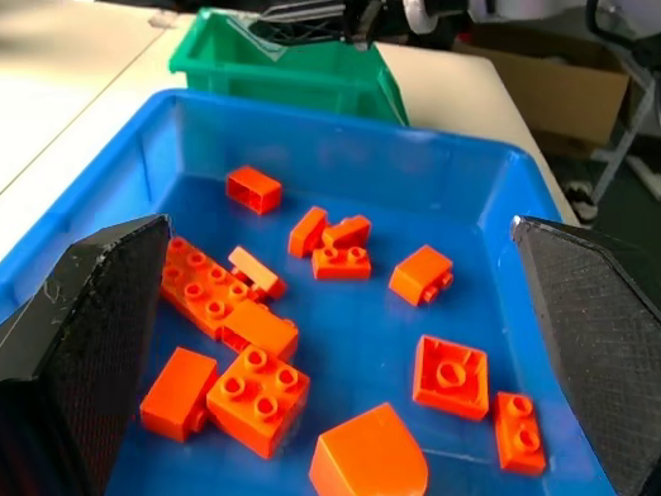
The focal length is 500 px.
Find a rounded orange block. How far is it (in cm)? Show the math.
Location: (369, 457)
Edge pixels: (315, 449), (419, 449)
Span in pixels = 419 − 315 = 104 px
Actual span ≈ 3.6 cm
Depth = focal length × actual span ÷ span in pixels = 500 × 3.6 ÷ 104 = 17.3 cm
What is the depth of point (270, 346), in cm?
21.7
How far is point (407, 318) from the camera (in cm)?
25.7
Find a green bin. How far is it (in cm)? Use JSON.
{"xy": [338, 91], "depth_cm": 31.6}
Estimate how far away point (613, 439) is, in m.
0.07
